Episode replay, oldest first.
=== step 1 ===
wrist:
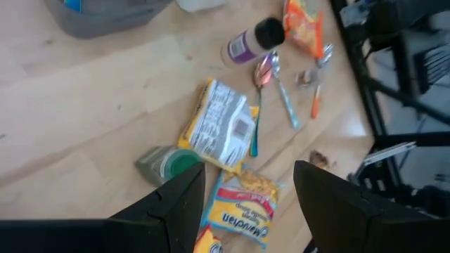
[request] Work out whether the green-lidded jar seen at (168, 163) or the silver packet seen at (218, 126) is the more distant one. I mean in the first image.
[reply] The silver packet.
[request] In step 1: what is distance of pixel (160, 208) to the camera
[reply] 6.3cm.
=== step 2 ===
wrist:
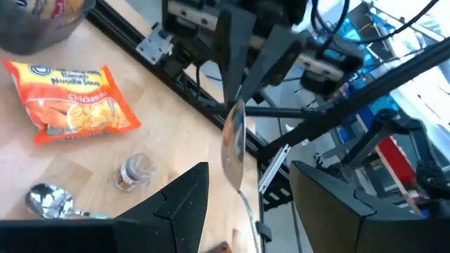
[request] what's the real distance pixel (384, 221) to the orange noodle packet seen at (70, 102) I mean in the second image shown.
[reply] 35.1cm.
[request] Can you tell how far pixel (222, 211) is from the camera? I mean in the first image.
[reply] 35.2cm.
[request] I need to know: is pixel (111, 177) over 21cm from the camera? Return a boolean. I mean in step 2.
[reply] True
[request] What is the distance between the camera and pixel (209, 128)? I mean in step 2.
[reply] 58.4cm.
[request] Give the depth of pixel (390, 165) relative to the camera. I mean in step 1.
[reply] 77.8cm.
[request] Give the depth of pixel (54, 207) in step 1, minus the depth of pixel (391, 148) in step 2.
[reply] -274.2cm.
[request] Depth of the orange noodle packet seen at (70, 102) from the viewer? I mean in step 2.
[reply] 29.9cm.
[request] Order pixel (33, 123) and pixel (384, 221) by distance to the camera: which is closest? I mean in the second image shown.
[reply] Pixel (384, 221).
